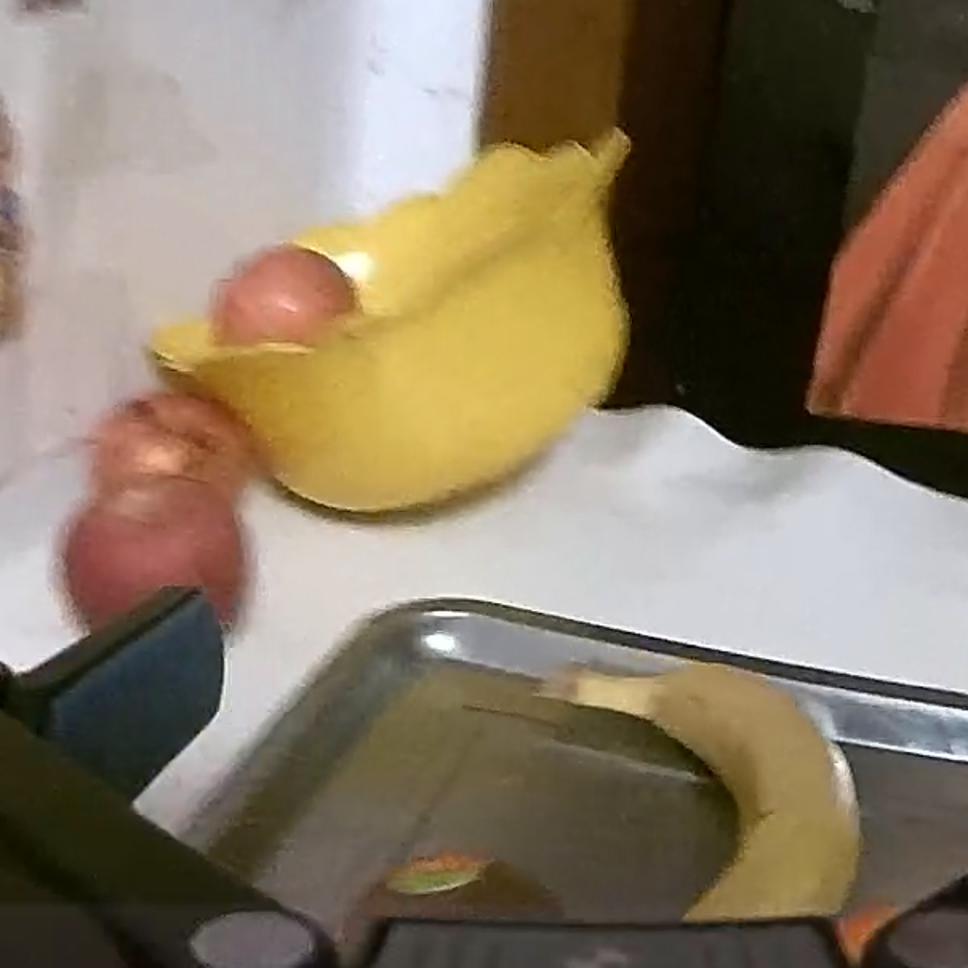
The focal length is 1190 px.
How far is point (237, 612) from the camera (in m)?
0.393
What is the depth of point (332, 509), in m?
0.501
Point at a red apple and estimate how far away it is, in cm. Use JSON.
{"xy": [288, 300], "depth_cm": 49.6}
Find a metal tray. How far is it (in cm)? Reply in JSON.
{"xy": [464, 644], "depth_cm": 40.4}
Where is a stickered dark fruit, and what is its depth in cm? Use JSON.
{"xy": [448, 884], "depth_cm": 24.3}
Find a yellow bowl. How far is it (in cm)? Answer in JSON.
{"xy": [432, 388], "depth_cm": 43.6}
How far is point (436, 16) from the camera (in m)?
0.638
